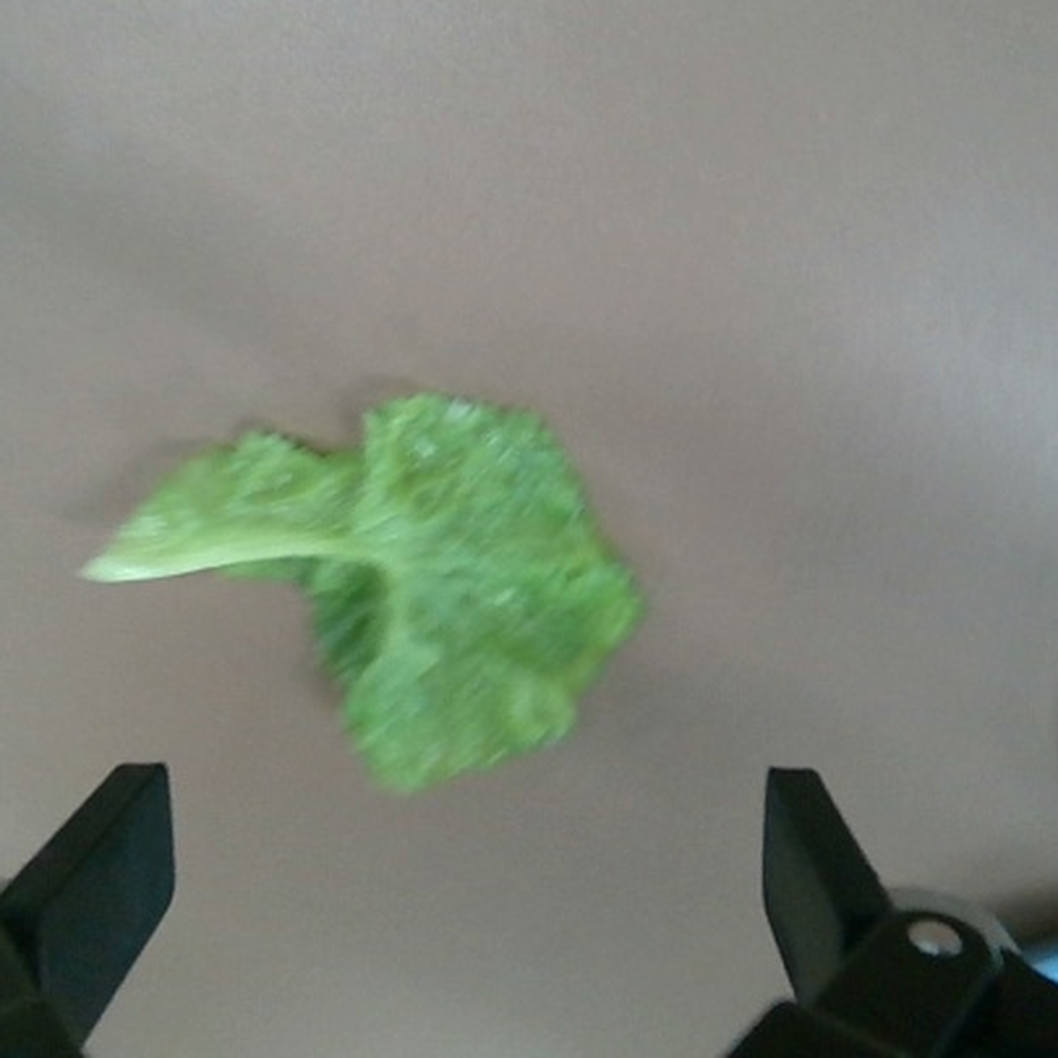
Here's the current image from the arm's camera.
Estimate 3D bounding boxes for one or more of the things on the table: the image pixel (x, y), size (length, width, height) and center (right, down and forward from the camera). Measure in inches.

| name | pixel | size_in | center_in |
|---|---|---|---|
| green lettuce leaf | [458, 578] | [5.9, 4.7, 1.0] | [-1.6, 0.4, 13.1] |

